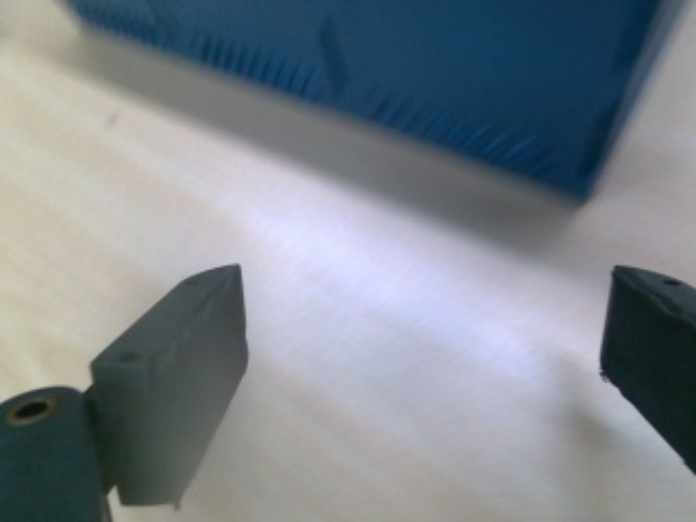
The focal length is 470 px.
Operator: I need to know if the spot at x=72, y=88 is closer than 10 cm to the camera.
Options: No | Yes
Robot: No
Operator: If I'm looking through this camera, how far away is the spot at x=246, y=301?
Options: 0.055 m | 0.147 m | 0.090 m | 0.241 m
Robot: 0.147 m
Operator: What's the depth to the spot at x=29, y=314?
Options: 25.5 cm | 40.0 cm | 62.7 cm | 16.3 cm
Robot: 16.3 cm
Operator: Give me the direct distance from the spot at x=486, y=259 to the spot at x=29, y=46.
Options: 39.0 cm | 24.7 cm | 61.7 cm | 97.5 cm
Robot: 24.7 cm
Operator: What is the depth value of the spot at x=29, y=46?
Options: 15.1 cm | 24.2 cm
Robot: 24.2 cm
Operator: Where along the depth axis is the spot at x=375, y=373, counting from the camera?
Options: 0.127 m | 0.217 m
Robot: 0.127 m
